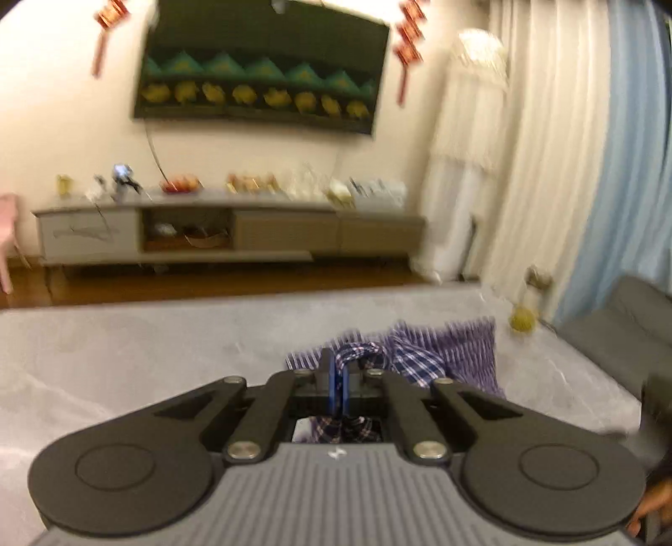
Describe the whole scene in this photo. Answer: A black gripper reaches over a pale surface in a living room, with a bunched-up piece of cloth between its jaws. Behind it, a long cabinet holding assorted small items stands against a wall with a screen and red hanging decorations. Pale and blue curtains hang on the right, near a dark grey seat.
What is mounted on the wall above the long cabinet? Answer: A large dark television screen is on the wall above the cabinet.
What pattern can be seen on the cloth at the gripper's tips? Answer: A checked pattern
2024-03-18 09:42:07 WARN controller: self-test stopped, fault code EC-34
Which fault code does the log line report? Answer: EC-34
distance camera the point seen at column 148, row 358
Report lengths in meters. Answer: 0.40 m
Estimate the distance from the camera to the surface at column 429, row 156. Report lengths in meters. Answer: 2.12 m
